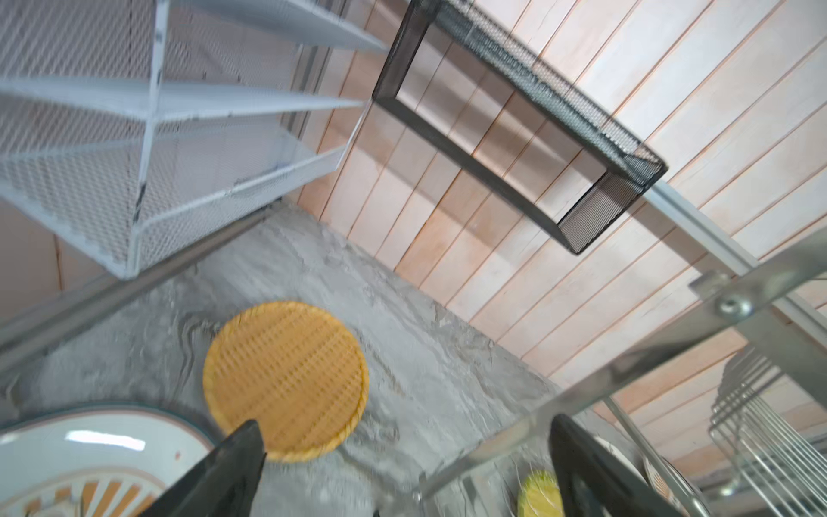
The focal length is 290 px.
<question>which way to slide the dish rack at <191, 69> so it lines up with the gripper, left or right in the photo?</question>
<answer>right</answer>
<question>Judging by the picture, is the gripper right of the yellow woven plate at <285, 367> or left of it?</question>
<answer>right</answer>
<question>Up or down: where is the dish rack at <191, 69> in the image relative to the yellow woven plate at <285, 367>?</question>
<answer>up</answer>
